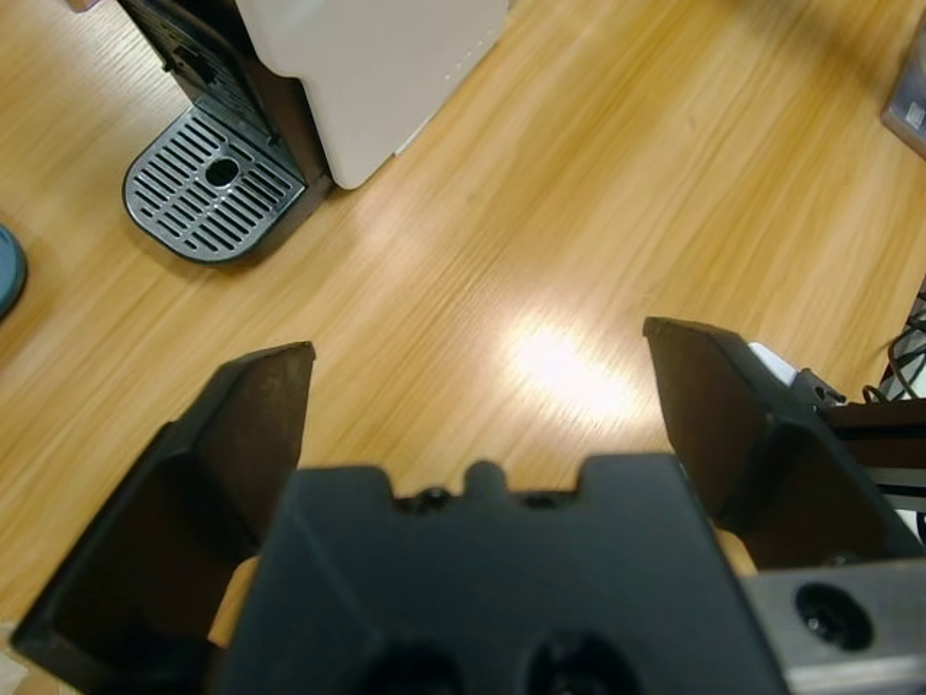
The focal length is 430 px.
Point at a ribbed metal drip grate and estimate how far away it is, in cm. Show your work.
Location: (207, 194)
Endpoints: (150, 148), (260, 236)
Apparent size = √((260 − 150)² + (236 − 148)²) = 141 px
Physical size ≈ 8.1 cm
Depth = focal length × physical size / apparent size = 430 × 8.1 / 141 = 24.7 cm
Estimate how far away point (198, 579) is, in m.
0.076
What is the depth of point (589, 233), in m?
0.299
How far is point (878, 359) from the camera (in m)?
0.317
